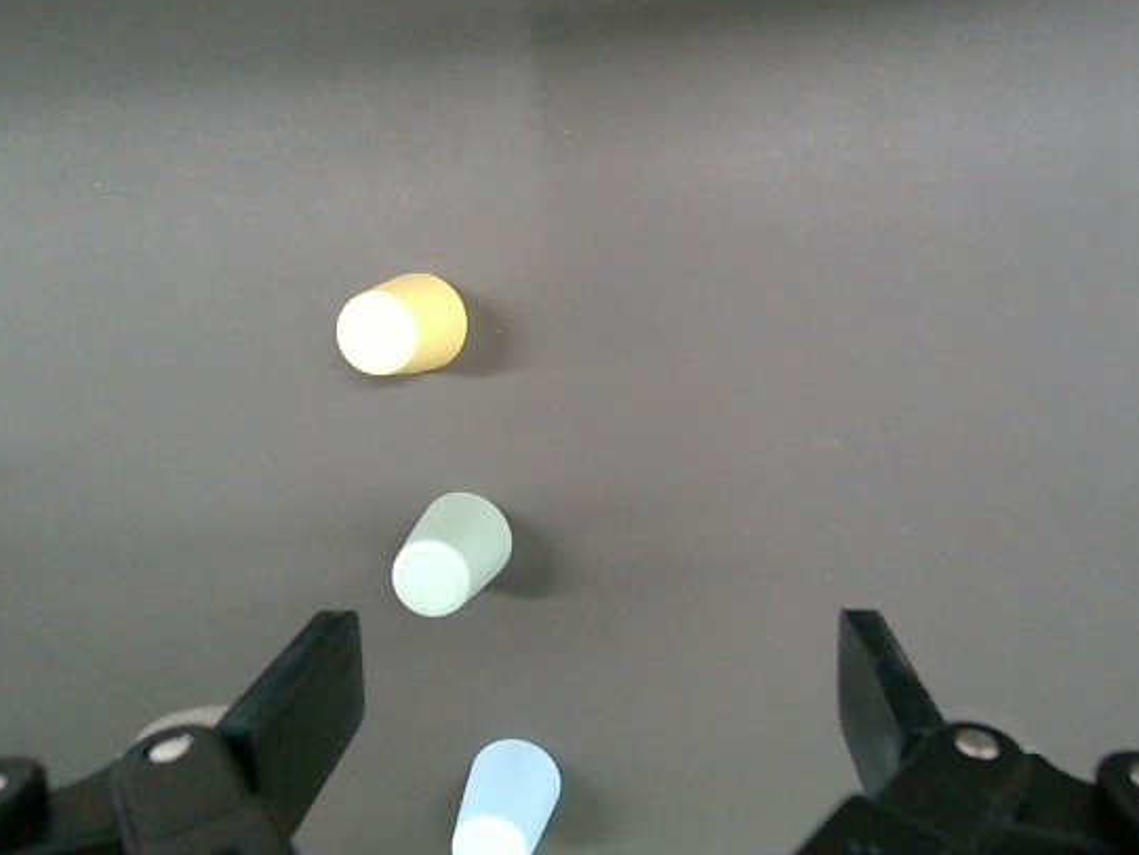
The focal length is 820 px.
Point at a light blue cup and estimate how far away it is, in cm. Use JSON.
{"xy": [512, 790], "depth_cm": 62.2}
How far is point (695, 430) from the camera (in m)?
0.62
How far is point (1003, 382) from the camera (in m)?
0.60
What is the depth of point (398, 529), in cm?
65.4
